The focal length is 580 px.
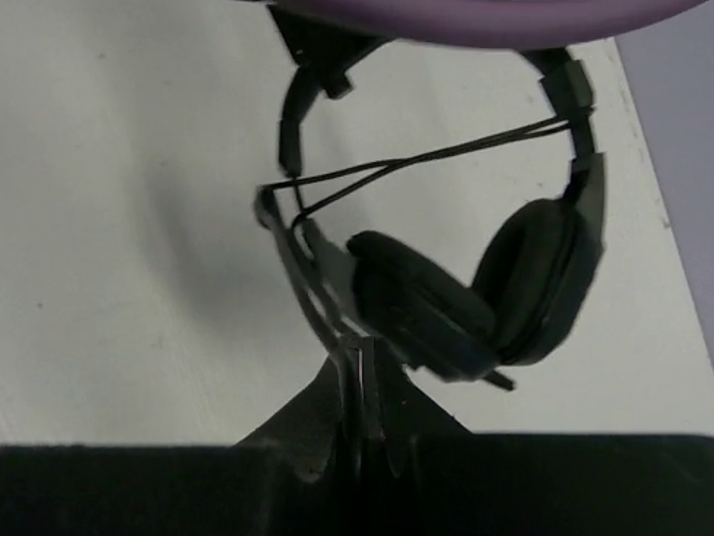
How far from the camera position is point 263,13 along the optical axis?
0.458 metres

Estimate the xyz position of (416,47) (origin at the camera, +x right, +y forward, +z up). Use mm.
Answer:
(55, 524, 204)

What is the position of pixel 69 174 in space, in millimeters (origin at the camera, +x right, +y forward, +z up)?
(-196, 388, 64)

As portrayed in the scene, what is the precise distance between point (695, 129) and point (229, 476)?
0.709 metres

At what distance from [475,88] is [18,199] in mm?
404

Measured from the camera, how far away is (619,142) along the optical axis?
0.643m

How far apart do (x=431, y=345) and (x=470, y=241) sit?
29.0 centimetres

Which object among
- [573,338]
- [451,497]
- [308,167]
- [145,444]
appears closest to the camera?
[451,497]

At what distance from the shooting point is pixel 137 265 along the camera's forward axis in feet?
1.328

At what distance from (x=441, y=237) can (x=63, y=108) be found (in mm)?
320

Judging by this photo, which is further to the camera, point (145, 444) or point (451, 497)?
point (145, 444)

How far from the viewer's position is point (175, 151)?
1.381ft

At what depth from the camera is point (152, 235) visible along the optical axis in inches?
16.16

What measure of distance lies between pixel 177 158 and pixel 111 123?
0.164ft

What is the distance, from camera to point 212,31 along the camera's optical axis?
1.438ft

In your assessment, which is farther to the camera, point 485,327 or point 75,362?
point 75,362

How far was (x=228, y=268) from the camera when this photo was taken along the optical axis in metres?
0.434

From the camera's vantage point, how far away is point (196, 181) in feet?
1.401

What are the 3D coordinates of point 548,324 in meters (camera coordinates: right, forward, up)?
(0.089, 0.266, -0.026)

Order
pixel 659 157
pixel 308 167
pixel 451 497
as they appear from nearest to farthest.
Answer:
pixel 451 497 < pixel 308 167 < pixel 659 157

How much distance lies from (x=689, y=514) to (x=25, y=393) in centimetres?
41.5

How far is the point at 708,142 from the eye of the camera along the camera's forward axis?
605mm
